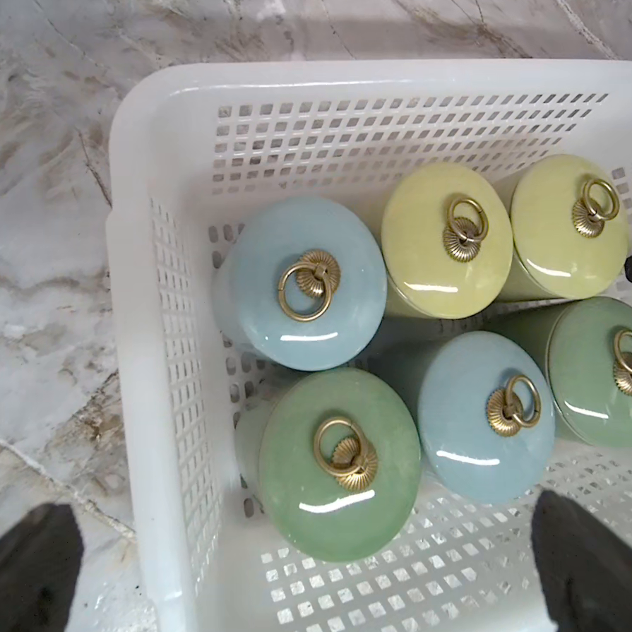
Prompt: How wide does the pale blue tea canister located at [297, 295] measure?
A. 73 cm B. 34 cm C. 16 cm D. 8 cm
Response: D

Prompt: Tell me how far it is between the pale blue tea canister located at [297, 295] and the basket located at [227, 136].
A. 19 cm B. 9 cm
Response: B

